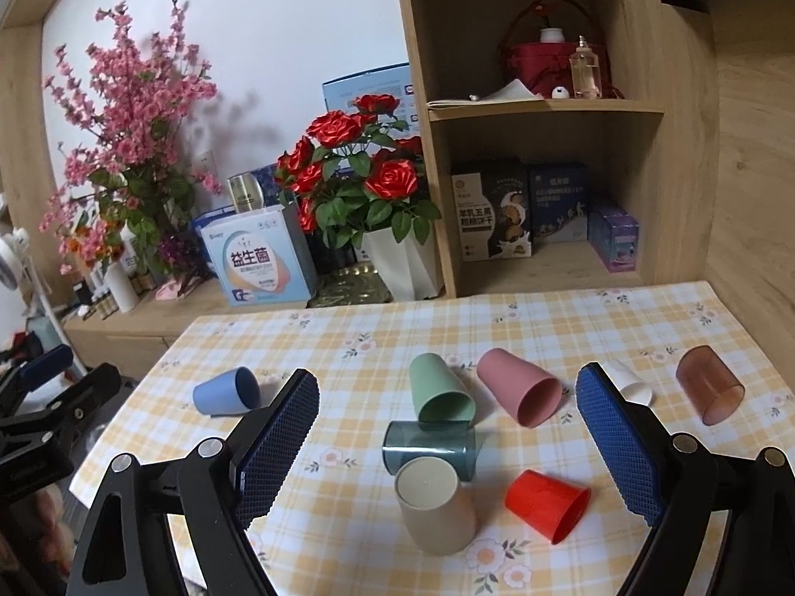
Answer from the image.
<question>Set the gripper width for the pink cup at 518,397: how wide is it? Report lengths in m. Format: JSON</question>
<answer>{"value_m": 0.063}</answer>
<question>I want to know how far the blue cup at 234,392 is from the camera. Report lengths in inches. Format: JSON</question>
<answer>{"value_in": 17.2}</answer>
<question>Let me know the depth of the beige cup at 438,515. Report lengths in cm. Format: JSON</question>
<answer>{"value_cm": 24.0}</answer>
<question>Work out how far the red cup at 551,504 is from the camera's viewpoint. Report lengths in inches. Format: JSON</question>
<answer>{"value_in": 10.3}</answer>
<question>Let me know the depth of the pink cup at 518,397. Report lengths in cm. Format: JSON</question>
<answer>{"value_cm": 38.1}</answer>
